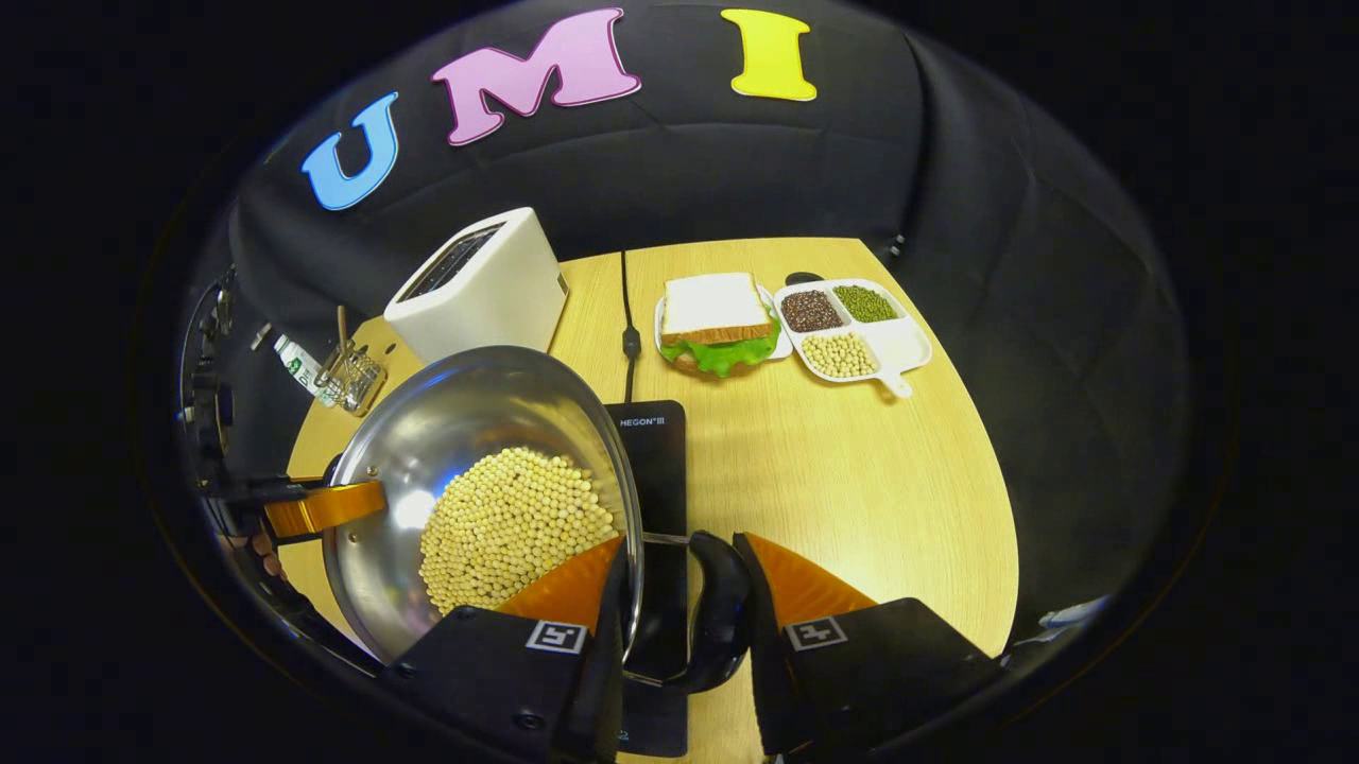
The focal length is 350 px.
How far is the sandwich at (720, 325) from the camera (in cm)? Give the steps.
Real span ≈ 10.6 cm
Edges: (661, 325), (778, 325)
Span in pixels = 778 - 661 = 117 px
Distance = focal length * real span / span in pixels = 350 * 10.6 / 117 = 31.7 cm
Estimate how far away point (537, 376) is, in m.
0.19
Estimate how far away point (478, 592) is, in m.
0.16
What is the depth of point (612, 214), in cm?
58.4
